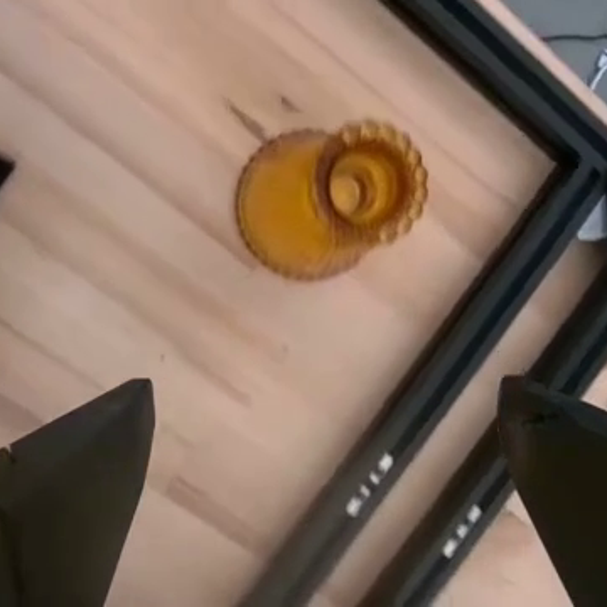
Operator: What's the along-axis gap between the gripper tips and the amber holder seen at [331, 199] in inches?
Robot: The amber holder seen at [331, 199]: 3.1in.
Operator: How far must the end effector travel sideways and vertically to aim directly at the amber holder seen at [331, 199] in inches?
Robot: About 0.3in to the right and 1.0in up.
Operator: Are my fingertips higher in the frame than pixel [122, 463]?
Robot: Yes.
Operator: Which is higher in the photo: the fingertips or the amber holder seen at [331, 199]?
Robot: The amber holder seen at [331, 199] is higher in the photo.
